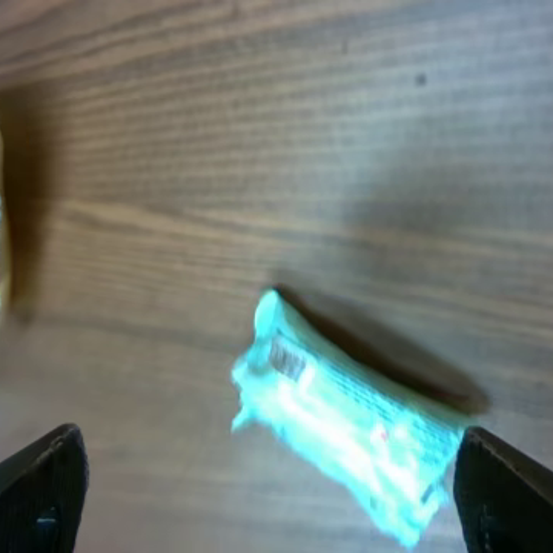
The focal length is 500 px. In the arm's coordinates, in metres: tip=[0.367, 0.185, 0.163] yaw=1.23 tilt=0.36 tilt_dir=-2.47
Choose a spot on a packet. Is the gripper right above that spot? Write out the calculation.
Packet: pixel (358, 424)
Spot straight below the gripper: (371, 266)
Offset right in the image ≈ 0.002 m
Offset up in the image ≈ -0.068 m
Image right, in the arm's axes = (cos(yaw), sin(yaw)) = (cos(1.23), sin(1.23)) = (0.334, 0.942)
Image up, in the arm's axes = (-sin(yaw), cos(yaw)) = (-0.942, 0.334)
Move = offset right × image right + offset up × image up = 0.002 × (0.334, 0.942) + (-0.068) × (-0.942, 0.334) = (0.065, -0.021) m
Goal = tip + move = (0.367, 0.185) + (0.065, -0.021) = (0.432, 0.164) m
Length of the move = √(0.065² + (-0.021)²) = 0.068 m
Lined up (within 0.02 m)? 0.068 ≥ 0.02, so no
